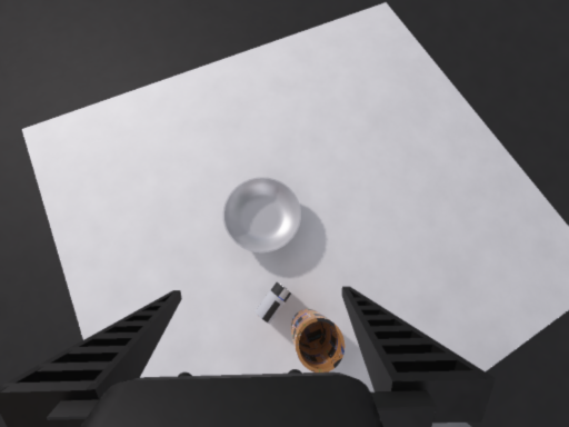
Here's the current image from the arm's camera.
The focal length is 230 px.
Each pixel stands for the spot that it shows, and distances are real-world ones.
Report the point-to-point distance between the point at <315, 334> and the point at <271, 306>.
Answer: approx. 3.7 in
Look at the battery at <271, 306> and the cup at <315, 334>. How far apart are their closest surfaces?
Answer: approx. 1.1 in
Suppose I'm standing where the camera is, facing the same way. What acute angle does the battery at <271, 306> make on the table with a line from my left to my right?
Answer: approx. 53°
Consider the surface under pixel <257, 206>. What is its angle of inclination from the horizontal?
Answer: approx. 1°
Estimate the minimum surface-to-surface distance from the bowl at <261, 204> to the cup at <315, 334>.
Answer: approx. 4.4 in
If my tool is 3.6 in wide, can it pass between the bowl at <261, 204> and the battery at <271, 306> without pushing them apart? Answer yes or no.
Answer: no
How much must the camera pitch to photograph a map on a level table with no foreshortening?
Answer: approx. 15°
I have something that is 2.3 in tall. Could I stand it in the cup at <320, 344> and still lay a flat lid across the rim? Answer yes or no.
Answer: yes
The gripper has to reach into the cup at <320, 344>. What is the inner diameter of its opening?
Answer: approx. 2.2 in
